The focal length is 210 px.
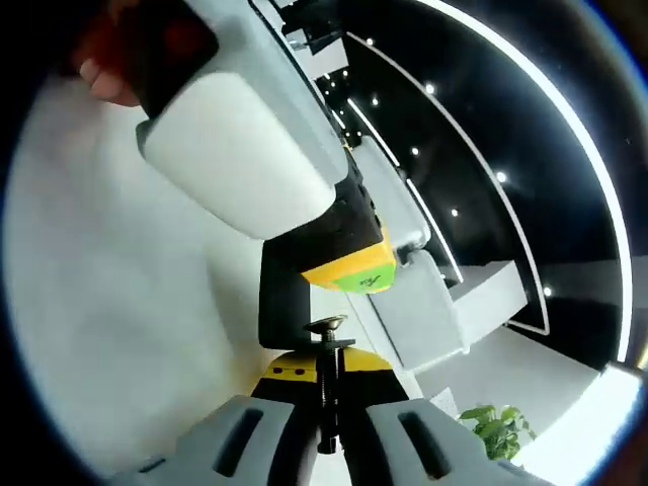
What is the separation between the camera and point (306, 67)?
3.016m

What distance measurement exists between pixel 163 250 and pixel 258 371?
0.080 m

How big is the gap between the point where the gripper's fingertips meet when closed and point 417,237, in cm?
58.7

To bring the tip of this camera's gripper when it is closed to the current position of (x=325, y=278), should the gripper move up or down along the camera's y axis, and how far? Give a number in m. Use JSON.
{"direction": "up", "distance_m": 0.036}

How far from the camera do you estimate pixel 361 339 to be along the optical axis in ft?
1.077

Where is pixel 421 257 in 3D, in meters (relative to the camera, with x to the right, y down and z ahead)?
(0.284, 0.046, 0.655)

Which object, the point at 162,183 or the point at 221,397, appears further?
the point at 162,183

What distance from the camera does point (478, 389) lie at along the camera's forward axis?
6.299 feet

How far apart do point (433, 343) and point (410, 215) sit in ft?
1.423

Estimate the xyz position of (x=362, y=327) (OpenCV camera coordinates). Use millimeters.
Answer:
(54, 159, 381)

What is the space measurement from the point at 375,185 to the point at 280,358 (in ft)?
2.177

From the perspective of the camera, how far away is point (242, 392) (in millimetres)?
77

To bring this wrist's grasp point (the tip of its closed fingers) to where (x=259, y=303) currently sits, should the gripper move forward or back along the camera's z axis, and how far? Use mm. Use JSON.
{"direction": "back", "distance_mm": 31}

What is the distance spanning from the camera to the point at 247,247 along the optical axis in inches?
6.17

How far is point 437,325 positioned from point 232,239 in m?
0.670

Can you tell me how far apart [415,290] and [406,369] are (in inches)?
11.46

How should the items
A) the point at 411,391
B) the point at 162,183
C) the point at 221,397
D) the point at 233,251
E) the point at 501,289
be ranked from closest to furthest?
the point at 221,397 → the point at 162,183 → the point at 233,251 → the point at 411,391 → the point at 501,289

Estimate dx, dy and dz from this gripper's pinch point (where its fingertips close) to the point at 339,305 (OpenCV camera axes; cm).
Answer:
(-0.3, 4.0, 19.3)

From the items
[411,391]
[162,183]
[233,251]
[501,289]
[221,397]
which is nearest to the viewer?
[221,397]

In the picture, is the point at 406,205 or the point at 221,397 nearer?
the point at 221,397

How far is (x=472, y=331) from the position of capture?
2277 millimetres

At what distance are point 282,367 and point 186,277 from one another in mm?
61

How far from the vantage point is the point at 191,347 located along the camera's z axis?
6.7 centimetres

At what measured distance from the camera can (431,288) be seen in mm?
616

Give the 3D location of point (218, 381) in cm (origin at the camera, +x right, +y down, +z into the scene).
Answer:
(-5.0, 6.0, 6.9)

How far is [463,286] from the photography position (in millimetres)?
2715
